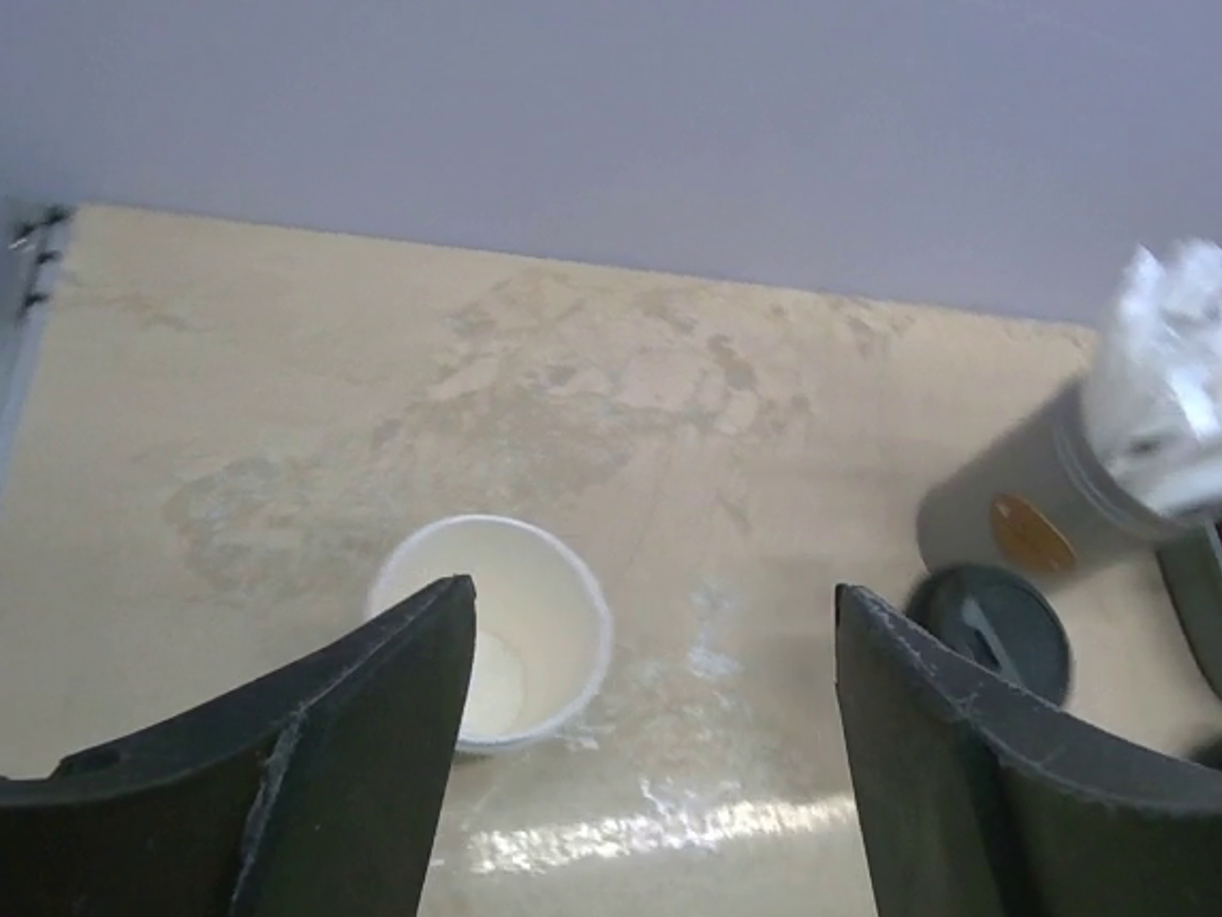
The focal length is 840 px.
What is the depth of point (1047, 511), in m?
0.463
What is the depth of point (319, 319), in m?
0.488
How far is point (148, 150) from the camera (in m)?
0.453
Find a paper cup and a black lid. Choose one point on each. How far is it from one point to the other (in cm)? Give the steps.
Paper cup: at (524, 689), depth ≈ 39.6 cm
Black lid: at (979, 610), depth ≈ 40.3 cm
Difference in the image plane ≈ 22.2 cm
Depth difference = 40.3 − 39.6 = 0.7 cm
Distance = √(difference in the image plane² + depth difference²) = √(22.2² + 0.7²) = 22.2 cm
